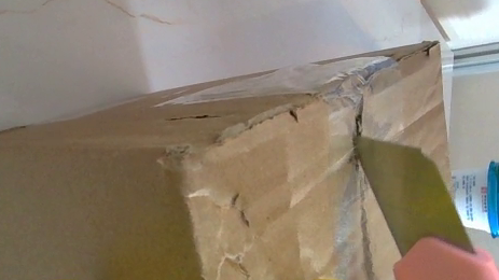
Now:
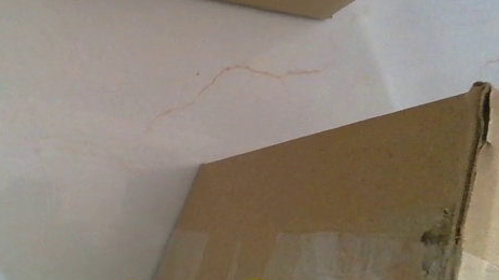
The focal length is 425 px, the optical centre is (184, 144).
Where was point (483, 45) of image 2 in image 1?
[307, 51]
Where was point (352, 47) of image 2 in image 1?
[205, 13]
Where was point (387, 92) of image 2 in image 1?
[227, 64]
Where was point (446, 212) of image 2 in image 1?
moved
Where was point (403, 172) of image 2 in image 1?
moved
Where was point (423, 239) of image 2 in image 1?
moved
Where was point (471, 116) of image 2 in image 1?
moved
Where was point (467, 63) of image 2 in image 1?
[293, 61]
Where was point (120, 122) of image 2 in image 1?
out of view
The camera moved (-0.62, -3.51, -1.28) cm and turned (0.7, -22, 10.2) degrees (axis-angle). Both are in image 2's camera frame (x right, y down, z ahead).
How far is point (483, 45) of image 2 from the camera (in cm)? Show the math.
In image 1: (307, 51)
Lens distortion: small
Corrected for the turn = (307, 51) rotated by (-0.7, 22, -10.2) degrees = (491, -3)
Parallax in y = -3 - 45 = -48 px
Pixels from centre = -3 - 144 = -147 px
Depth = (focal length * move down - pixels from centre * move ahead) / parallax = (425 * (-3.51) - (-147) * (-1.28)) / (-48) = (-1491.75 - 188.16) / (-48) = -1679.91 / (-48) = 35.0 cm
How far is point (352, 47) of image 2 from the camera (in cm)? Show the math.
In image 1: (205, 13)
Lens distortion: small
Corrected for the turn = (205, 13) rotated by (-0.7, 22, -10.2) degrees = (353, -10)
Parallax in y = -10 - 47 = -57 px
Pixels from centre = -10 - 144 = -154 px
Depth = (focal length * move down - pixels from centre * move ahead) / parallax = (425 * (-3.51) - (-154) * (-1.28)) / (-57) = (-1491.75 - 197.12) / (-57) = -1688.87 / (-57) = 29.6 cm
